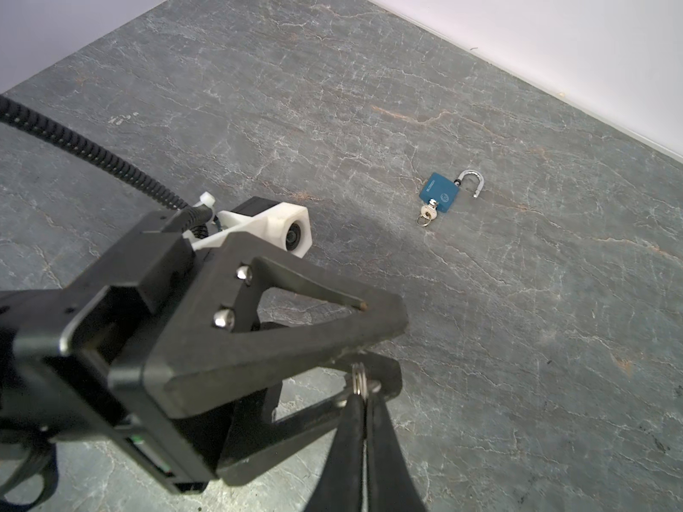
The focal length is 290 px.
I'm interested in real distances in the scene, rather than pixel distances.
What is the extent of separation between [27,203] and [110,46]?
259 mm

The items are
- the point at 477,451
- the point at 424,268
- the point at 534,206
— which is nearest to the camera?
the point at 477,451

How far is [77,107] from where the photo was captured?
1.328 ft

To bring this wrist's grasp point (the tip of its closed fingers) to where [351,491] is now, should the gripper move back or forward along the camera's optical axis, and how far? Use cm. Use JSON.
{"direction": "back", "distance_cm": 3.8}

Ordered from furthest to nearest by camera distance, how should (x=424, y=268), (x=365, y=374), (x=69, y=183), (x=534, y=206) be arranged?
1. (x=69, y=183)
2. (x=534, y=206)
3. (x=424, y=268)
4. (x=365, y=374)

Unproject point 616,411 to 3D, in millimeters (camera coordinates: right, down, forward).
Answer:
(260, 138, 256)

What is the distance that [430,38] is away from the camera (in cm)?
45.4

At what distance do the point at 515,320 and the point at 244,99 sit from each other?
431mm

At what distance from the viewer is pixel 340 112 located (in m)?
0.397

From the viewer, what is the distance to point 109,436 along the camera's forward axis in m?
0.098

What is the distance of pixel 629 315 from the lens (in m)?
0.287

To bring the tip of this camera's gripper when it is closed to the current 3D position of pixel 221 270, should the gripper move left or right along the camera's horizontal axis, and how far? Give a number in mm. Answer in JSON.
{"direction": "left", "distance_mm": 52}

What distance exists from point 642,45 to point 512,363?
41.7 centimetres

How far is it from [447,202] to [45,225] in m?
0.449

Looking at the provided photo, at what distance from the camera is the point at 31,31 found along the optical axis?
0.427 meters

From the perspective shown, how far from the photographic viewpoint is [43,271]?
1.056 feet

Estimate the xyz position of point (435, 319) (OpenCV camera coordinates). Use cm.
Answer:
(9.8, 6.1, 29.2)

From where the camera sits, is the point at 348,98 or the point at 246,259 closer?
the point at 246,259

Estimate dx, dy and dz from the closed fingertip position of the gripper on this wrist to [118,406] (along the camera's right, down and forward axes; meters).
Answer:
(-0.075, -0.004, 0.000)

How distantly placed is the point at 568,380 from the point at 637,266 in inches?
6.38

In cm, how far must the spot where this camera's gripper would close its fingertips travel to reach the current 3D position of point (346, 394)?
1.2

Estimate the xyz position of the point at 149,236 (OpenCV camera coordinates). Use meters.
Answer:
(-0.074, -0.007, 0.118)

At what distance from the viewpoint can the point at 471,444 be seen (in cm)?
25.2

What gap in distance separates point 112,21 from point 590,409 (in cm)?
79.9

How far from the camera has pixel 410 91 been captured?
0.410 metres

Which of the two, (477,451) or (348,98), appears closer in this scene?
(477,451)
